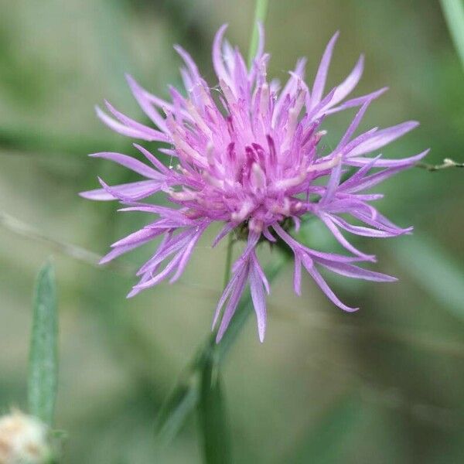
gripper aperture needed for the purple floret in centimeters?
=> About 2.6 cm
